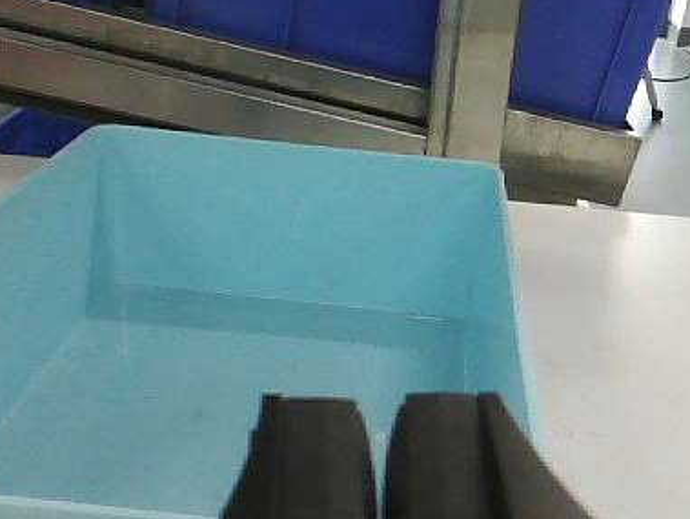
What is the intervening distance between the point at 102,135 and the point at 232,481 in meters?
0.224

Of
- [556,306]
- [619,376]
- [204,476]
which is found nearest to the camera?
[204,476]

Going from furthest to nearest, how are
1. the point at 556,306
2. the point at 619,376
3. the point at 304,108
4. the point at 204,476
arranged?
the point at 304,108 > the point at 556,306 > the point at 619,376 > the point at 204,476

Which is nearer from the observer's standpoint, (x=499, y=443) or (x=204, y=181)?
(x=499, y=443)

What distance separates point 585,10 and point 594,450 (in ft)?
1.455

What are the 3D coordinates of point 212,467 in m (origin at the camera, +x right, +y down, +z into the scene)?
(-0.060, 0.093, 0.416)

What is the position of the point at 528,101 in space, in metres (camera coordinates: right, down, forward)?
(0.165, -0.142, 0.795)

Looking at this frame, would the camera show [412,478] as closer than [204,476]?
Yes

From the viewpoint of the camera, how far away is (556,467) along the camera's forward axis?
1.440ft

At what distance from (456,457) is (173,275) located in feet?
1.540

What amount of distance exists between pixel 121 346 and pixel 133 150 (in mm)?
114

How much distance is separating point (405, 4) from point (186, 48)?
0.192 m

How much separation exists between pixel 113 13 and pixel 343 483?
74.4cm

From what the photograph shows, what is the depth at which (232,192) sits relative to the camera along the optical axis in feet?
1.745

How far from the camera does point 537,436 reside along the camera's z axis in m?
0.292

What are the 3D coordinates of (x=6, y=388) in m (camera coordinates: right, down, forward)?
(-0.157, 0.060, 0.433)

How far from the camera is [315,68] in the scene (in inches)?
30.56

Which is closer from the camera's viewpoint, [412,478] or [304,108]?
[412,478]

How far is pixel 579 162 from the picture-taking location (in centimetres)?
79.3

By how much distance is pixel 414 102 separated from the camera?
2.535 ft

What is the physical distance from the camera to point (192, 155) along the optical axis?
525 millimetres

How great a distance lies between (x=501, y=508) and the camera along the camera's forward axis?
0.291ft

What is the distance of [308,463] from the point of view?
0.318 ft
